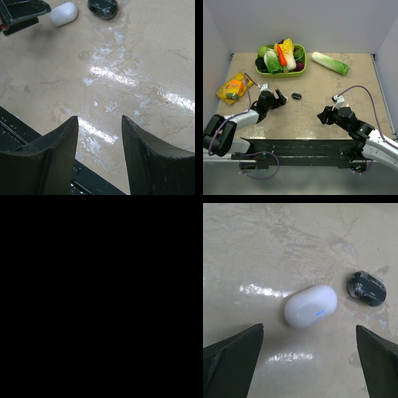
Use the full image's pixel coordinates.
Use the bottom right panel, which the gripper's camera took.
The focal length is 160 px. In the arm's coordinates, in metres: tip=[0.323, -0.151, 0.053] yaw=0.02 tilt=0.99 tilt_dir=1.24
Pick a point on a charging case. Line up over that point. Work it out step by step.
Charging case: at (311, 305)
Going straight down, the gripper lands at: (299, 325)
Error right in the image ≈ 0.011 m
Error up in the image ≈ 0.021 m
Image right, in the arm's axes = (cos(yaw), sin(yaw)) = (cos(0.02), sin(0.02)) = (1.000, 0.020)
Image up, in the arm's axes = (-sin(yaw), cos(yaw)) = (-0.020, 1.000)
Move = error right × image right + error up × image up = 0.011 × (1.000, 0.020) + 0.021 × (-0.020, 1.000) = (0.011, 0.021) m
Target = tip + move = (0.323, -0.151) + (0.011, 0.021) = (0.334, -0.130) m
Length of the move = √(0.011² + 0.021²) = 0.024 m
Already lined up (within 0.02 m)? 0.024 ≥ 0.02, so no
